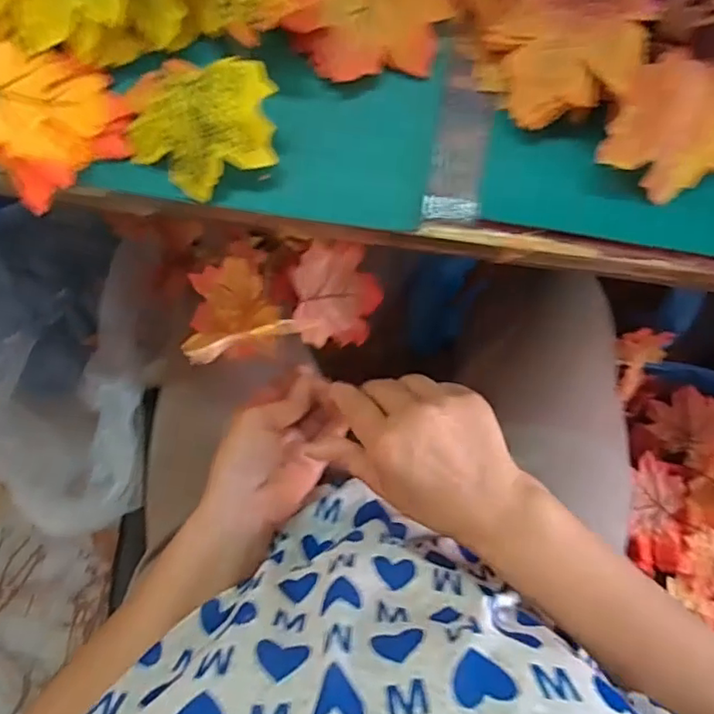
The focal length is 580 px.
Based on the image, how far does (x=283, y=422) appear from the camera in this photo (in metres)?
0.410

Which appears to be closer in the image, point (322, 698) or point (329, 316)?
point (322, 698)

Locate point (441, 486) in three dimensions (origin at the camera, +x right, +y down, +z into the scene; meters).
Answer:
(0.048, 0.073, 0.338)

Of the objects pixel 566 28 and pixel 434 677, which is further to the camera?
pixel 566 28

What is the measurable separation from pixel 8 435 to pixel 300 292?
327 millimetres

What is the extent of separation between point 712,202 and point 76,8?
1.276 feet

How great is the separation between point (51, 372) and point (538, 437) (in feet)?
2.213

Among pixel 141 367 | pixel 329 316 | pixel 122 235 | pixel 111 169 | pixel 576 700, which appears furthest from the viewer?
pixel 122 235

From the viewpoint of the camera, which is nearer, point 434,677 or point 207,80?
point 434,677

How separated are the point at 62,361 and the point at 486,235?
723 millimetres

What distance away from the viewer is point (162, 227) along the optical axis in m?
0.725

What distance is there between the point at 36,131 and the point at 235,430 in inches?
8.66

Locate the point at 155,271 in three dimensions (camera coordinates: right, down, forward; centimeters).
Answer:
(-25.6, -10.9, 73.3)

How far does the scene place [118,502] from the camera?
51.7cm

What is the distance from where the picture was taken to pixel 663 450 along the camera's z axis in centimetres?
75.6

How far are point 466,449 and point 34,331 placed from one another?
21.39 inches

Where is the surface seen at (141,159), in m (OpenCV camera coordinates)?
(-0.131, -0.120, 0.347)

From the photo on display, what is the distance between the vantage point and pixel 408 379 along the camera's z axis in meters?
0.381

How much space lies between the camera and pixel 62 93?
1.143 feet

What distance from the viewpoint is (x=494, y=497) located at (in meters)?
0.337

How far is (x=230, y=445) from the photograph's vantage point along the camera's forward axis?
1.297 feet

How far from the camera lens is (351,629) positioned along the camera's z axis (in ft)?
0.945

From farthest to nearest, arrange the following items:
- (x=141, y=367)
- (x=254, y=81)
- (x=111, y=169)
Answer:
(x=141, y=367) > (x=111, y=169) > (x=254, y=81)
